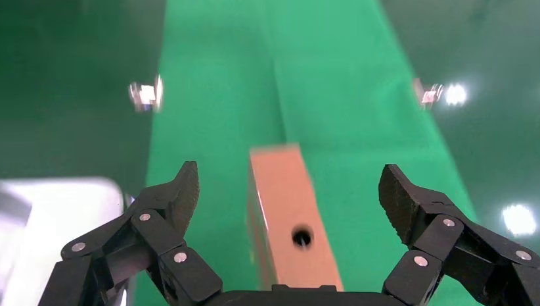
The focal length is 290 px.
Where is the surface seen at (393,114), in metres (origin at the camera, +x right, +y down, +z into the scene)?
(0.264, -0.081, 0.606)

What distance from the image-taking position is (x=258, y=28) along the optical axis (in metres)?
0.734

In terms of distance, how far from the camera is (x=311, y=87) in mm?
644

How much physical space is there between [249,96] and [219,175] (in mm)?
200

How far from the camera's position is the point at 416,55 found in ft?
2.302

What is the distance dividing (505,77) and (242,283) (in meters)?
0.751

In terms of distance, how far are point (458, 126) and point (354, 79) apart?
0.243 meters

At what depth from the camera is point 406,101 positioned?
2.057 feet

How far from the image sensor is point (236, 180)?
52.7 centimetres

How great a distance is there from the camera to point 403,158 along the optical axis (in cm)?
55.1

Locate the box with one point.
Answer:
(285, 212)

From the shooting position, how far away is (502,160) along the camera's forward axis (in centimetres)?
57.4

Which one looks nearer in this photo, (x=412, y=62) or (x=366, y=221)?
(x=366, y=221)

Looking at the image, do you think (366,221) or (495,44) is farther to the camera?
(495,44)

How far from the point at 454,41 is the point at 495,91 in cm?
17.1

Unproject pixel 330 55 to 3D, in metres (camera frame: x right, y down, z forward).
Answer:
(0.147, -0.236, 0.693)

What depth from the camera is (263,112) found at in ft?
1.988
